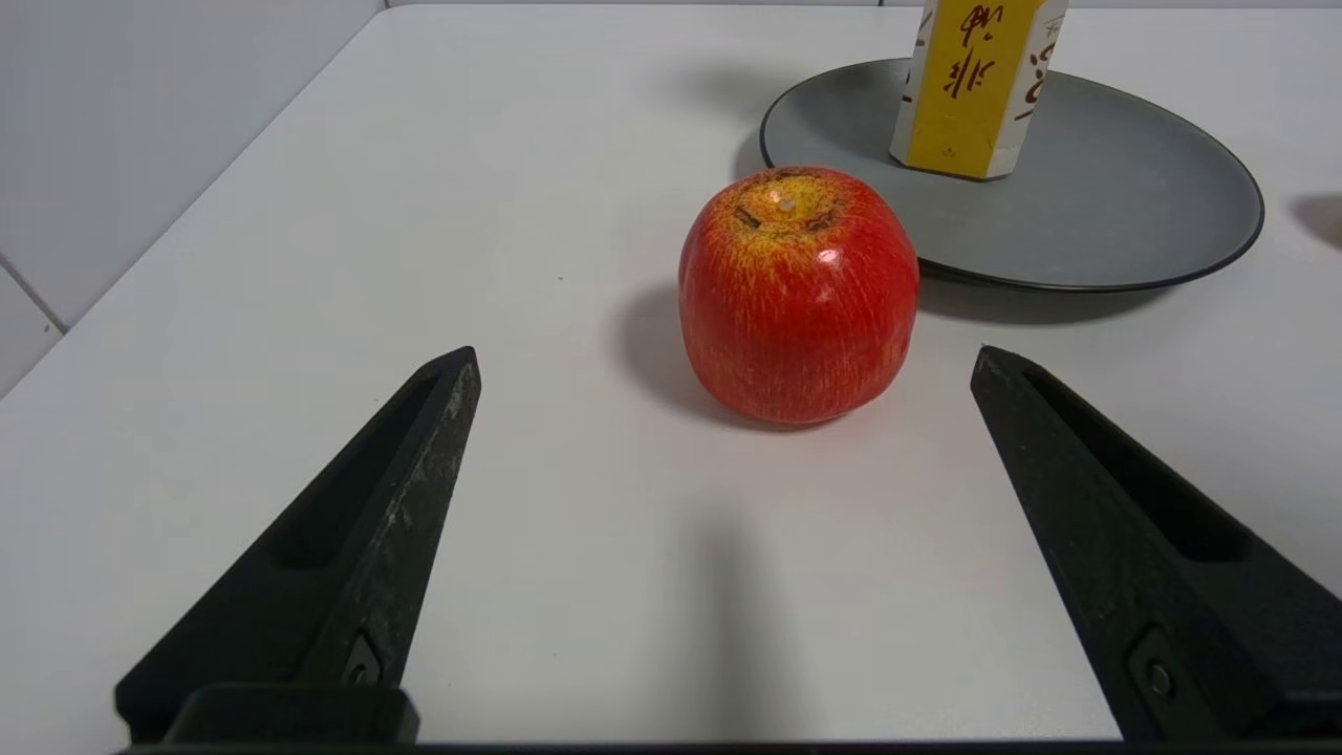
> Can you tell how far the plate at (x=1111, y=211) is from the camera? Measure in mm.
311 mm
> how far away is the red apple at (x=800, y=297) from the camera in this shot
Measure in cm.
18.7 cm
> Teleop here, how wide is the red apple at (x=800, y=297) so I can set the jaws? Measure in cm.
7.2 cm
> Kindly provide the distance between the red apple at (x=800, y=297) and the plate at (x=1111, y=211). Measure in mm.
217 mm
